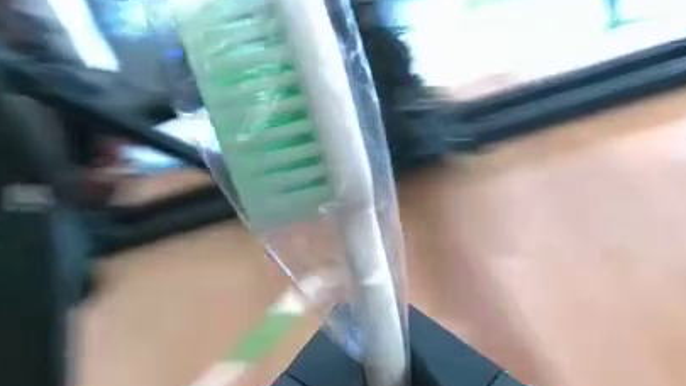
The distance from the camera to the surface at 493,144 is 56.8 cm.
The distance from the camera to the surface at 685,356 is 31.1 cm.
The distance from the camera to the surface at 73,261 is 15.9 cm.
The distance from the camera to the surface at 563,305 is 36.6 cm.
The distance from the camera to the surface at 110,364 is 44.4 cm.
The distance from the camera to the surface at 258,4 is 7.7 cm.
